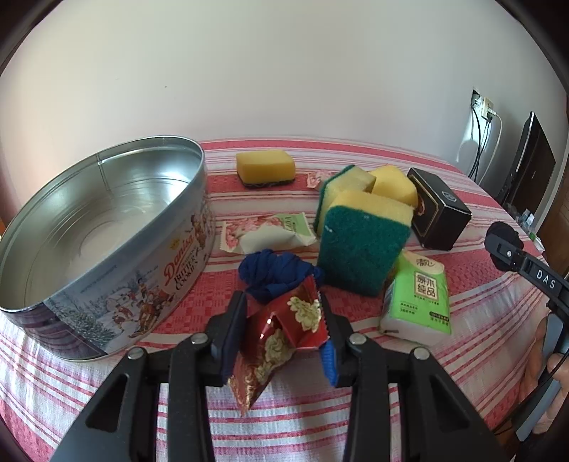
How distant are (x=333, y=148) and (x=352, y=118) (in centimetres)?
14.1

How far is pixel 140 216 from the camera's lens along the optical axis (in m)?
0.215

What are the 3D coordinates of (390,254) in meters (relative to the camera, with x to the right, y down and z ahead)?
(0.069, 0.007, 0.123)

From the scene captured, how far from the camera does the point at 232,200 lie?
24.2 cm

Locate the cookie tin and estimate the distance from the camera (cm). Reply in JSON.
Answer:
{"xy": [117, 269], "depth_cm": 8.6}

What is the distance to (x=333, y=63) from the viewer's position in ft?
1.155

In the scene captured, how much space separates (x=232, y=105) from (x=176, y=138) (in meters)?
0.256

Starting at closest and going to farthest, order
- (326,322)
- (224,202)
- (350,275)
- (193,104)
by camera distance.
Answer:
(326,322) < (350,275) < (224,202) < (193,104)

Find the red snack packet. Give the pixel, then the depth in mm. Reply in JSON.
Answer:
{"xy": [284, 328], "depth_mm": 93}

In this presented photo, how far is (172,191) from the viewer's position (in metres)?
0.241

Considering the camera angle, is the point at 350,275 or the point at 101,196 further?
the point at 101,196

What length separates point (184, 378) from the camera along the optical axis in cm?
5.5

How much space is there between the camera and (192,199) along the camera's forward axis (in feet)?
0.437

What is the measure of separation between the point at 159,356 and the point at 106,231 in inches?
8.09

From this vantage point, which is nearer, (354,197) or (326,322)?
(326,322)

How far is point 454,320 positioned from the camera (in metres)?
0.137

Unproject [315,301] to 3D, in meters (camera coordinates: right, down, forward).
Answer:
(0.019, 0.029, 0.105)

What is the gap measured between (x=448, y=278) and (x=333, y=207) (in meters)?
0.156

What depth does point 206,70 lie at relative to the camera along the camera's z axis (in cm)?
33.0
